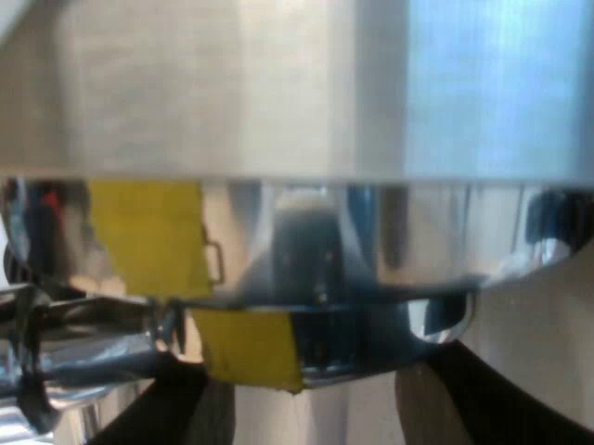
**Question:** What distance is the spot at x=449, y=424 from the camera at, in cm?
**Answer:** around 8.5 centimeters

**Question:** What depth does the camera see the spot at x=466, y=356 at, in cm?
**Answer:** around 9.4 centimeters

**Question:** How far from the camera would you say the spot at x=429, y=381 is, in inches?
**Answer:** around 3.7 inches

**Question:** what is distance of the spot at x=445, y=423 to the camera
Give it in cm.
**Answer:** around 8.8 centimeters

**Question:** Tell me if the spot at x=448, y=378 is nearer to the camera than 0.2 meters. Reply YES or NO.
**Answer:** YES

